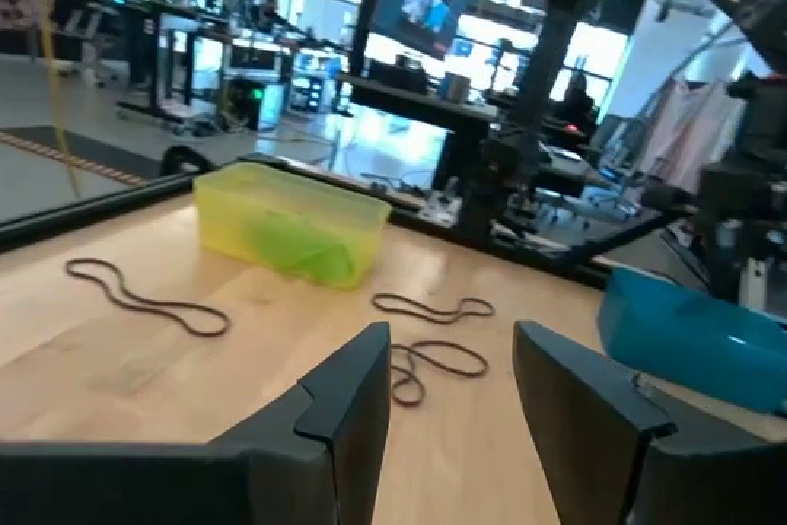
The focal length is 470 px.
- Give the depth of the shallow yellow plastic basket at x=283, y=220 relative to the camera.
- 45.5 centimetres
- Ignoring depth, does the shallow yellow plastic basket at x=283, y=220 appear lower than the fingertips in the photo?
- no
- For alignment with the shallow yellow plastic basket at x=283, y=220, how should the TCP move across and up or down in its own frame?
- 13.0 centimetres left / 5.8 centimetres down
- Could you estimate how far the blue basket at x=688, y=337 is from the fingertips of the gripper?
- 43.2 centimetres
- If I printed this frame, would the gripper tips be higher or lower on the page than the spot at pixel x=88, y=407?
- higher
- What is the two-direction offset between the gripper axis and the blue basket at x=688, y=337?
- 26.0 centimetres right / 16.2 centimetres down
